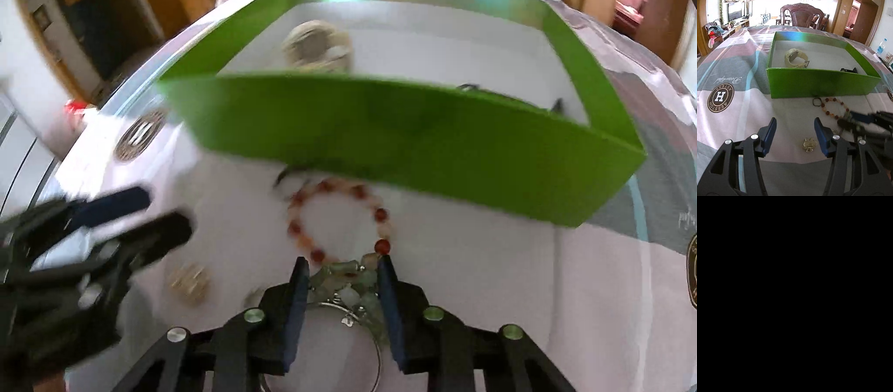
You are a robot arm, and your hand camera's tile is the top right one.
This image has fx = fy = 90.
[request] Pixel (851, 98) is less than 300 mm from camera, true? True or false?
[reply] true
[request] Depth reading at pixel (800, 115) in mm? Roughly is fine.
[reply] 165 mm
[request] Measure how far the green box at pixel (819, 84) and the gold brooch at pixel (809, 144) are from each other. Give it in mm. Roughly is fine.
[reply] 101 mm
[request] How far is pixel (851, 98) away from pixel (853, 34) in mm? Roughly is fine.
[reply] 3440 mm
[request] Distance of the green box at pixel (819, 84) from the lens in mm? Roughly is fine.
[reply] 156 mm
